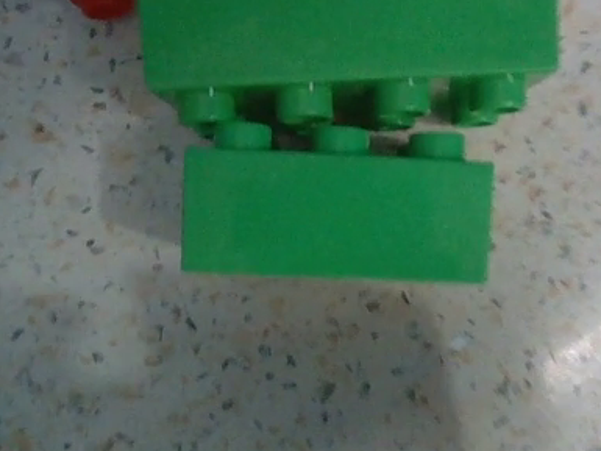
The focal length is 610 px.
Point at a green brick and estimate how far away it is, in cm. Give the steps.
Location: (306, 39)
Endpoints: (145, 48), (556, 33)
Apparent span = √((556 - 145)² + (48 - 33)²) = 411 px
True span ≈ 6.2 cm
Depth = focal length × true span / apparent span = 610 × 6.2 / 411 = 9.2 cm
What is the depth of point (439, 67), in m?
0.09
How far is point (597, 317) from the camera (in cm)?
12.8
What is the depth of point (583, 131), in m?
0.12
